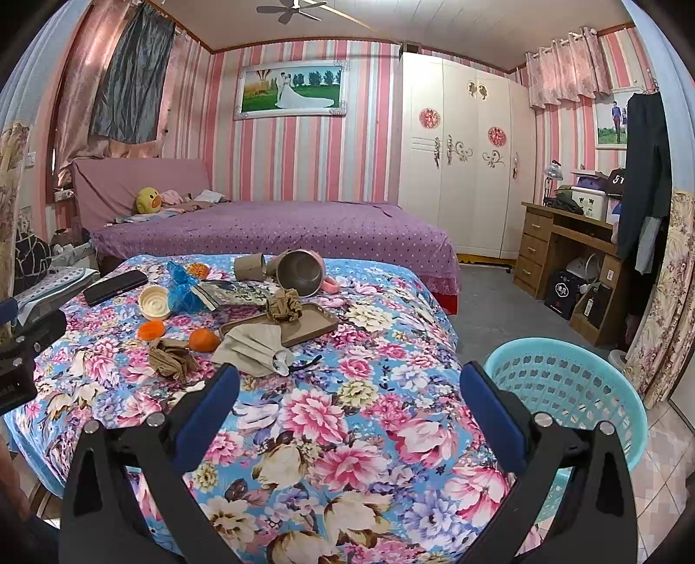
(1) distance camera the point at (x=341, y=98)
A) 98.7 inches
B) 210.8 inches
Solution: A
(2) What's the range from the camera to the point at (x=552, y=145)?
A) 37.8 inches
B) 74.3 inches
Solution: B
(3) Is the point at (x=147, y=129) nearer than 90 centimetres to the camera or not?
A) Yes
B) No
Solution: B
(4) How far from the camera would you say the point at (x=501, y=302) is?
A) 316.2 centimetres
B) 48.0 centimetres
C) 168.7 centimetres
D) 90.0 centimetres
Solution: C
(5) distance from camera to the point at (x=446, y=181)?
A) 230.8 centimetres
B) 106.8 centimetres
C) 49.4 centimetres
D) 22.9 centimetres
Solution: A
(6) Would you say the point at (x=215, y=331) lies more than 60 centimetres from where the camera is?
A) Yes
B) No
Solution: B
